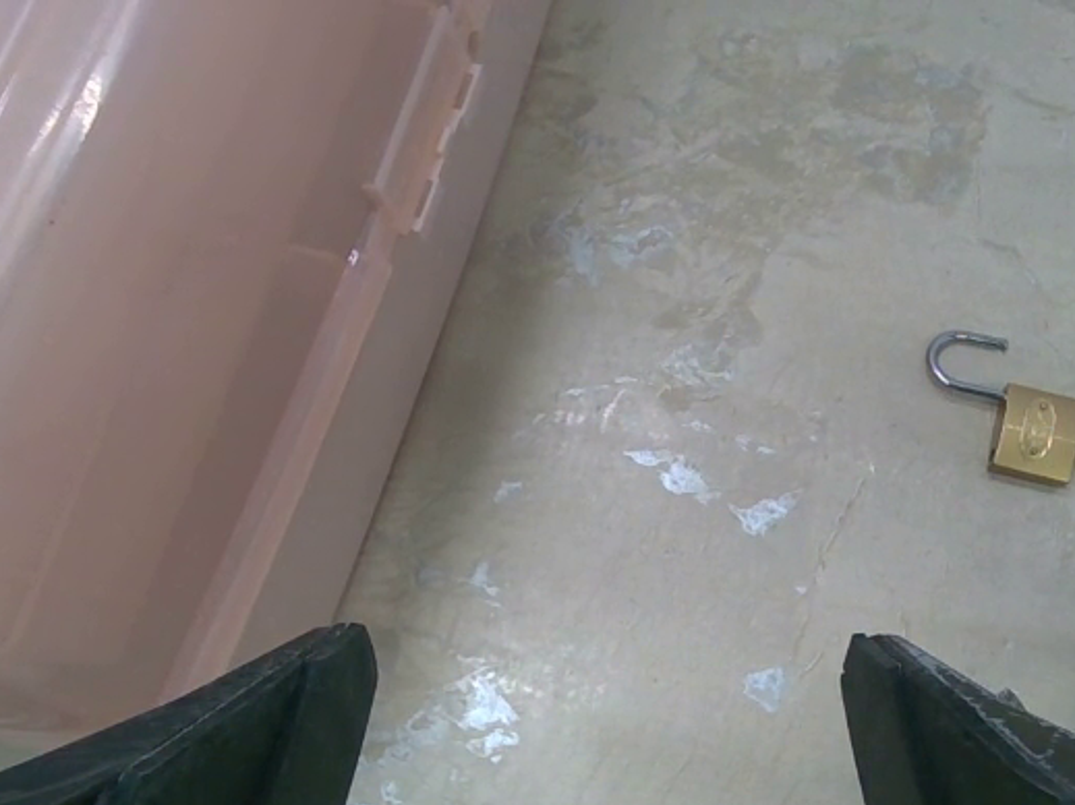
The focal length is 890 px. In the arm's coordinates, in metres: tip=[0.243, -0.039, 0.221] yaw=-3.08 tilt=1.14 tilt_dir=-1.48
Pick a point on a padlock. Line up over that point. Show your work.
Padlock: pixel (1032, 433)
Where the gripper would land: (661, 724)
Offset right in the picture: about 0.150 m
Offset up in the picture: about 0.113 m
Picture right, in the arm's axes = (cos(yaw), sin(yaw)) = (cos(-3.08), sin(-3.08)) = (-0.998, -0.062)
Picture up, in the arm's axes = (-sin(yaw), cos(yaw)) = (0.062, -0.998)
Move = offset right * picture right + offset up * picture up = 0.150 * (-0.998, -0.062) + 0.113 * (0.062, -0.998) = (-0.143, -0.122) m
New position = tip + move = (0.243, -0.039) + (-0.143, -0.122) = (0.100, -0.161) m
Distance to move = sqrt((-0.143)^2 + (-0.122)^2) = 0.188 m
Lined up already (within 0.02 m)? 0.188 >= 0.02, so no
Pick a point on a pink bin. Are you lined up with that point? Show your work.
Pink bin: pixel (71, 311)
Where the gripper would land: (661, 724)
Offset right in the picture: about -0.119 m
Offset up in the picture: about 0.074 m
Picture right, in the arm's axes = (cos(yaw), sin(yaw)) = (cos(-3.08), sin(-3.08)) = (-0.998, -0.062)
Picture up, in the arm's axes = (-sin(yaw), cos(yaw)) = (0.062, -0.998)
Move = offset right * picture right + offset up * picture up = -0.119 * (-0.998, -0.062) + 0.074 * (0.062, -0.998) = (0.123, -0.066) m
New position = tip + move = (0.243, -0.039) + (0.123, -0.066) = (0.366, -0.105) m
Distance to move = sqrt(0.123^2 + (-0.066)^2) = 0.140 m
Lined up (within 0.02 m)? 0.140 >= 0.02, so no
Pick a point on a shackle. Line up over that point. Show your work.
Shackle: pixel (964, 361)
Where the gripper would land: (661, 724)
Offset right in the picture: about 0.130 m
Offset up in the picture: about 0.151 m
Picture right, in the arm's axes = (cos(yaw), sin(yaw)) = (cos(-3.08), sin(-3.08)) = (-0.998, -0.062)
Picture up, in the arm's axes = (-sin(yaw), cos(yaw)) = (0.062, -0.998)
Move = offset right * picture right + offset up * picture up = 0.130 * (-0.998, -0.062) + 0.151 * (0.062, -0.998) = (-0.120, -0.159) m
New position = tip + move = (0.243, -0.039) + (-0.120, -0.159) = (0.123, -0.198) m
Distance to move = sqrt((-0.120)^2 + (-0.159)^2) = 0.199 m
Lined up already (within 0.02 m)? 0.199 >= 0.02, so no
